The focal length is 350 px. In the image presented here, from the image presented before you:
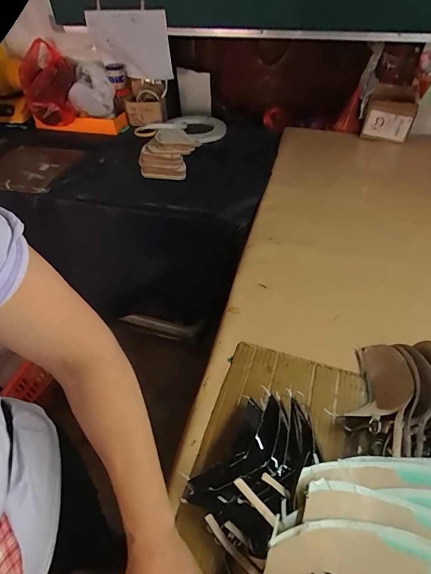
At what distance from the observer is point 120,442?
340 mm

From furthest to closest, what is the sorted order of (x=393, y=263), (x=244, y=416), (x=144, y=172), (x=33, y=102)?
(x=393, y=263) → (x=33, y=102) → (x=144, y=172) → (x=244, y=416)

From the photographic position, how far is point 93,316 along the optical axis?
347 mm

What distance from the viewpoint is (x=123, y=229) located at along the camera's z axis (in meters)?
1.005

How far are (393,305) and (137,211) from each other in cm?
112.8

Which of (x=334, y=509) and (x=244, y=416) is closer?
(x=334, y=509)

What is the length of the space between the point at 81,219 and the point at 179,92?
0.733m

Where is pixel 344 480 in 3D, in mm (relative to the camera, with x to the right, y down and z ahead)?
(146, 219, 395)

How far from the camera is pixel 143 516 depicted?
347mm

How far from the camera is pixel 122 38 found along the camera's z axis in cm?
121.8

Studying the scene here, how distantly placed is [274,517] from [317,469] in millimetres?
72

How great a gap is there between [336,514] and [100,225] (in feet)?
3.038

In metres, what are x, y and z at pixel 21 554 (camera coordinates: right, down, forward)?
(-0.172, 0.237, 0.308)

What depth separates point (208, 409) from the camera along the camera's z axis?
1.737 ft

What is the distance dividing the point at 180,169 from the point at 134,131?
0.424m

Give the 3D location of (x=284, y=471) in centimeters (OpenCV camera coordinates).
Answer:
(8.0, 21.3, 40.2)

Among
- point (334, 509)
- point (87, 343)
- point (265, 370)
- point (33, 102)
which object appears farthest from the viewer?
point (33, 102)

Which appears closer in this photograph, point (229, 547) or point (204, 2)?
point (229, 547)

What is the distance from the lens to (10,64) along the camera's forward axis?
134.3 cm

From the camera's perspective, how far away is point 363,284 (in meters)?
1.529

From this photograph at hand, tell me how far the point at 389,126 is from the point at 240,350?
3.517 feet

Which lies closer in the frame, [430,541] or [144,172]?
[430,541]

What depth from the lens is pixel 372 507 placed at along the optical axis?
37.9 cm
